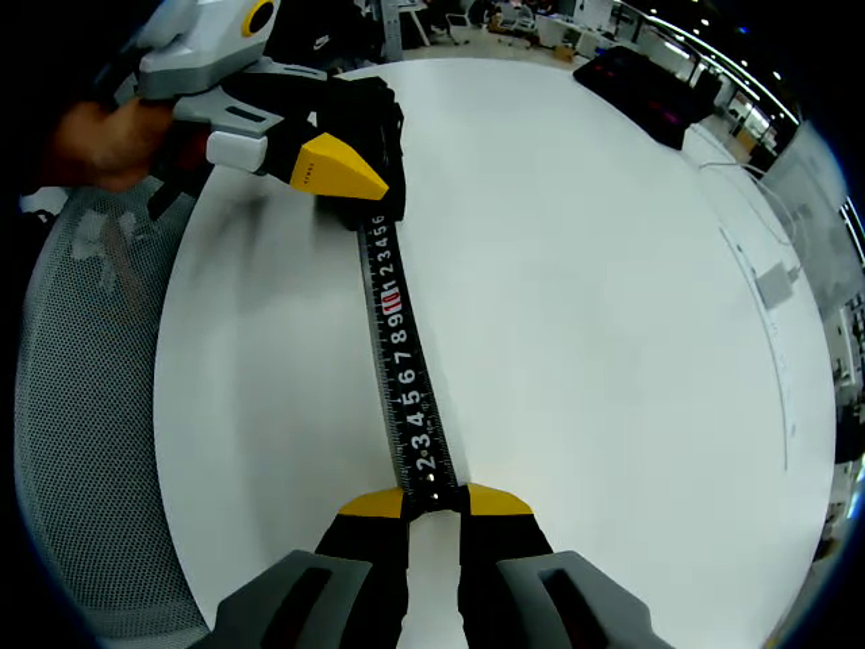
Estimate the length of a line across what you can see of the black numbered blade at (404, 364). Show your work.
True size ≈ 2.1 cm
Edges: (377, 371), (423, 360)
Apparent size = √((423 − 377)² + (371 − 360)²) = 47 px
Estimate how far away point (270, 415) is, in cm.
13.4
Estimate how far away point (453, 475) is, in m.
0.106
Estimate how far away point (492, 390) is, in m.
0.137
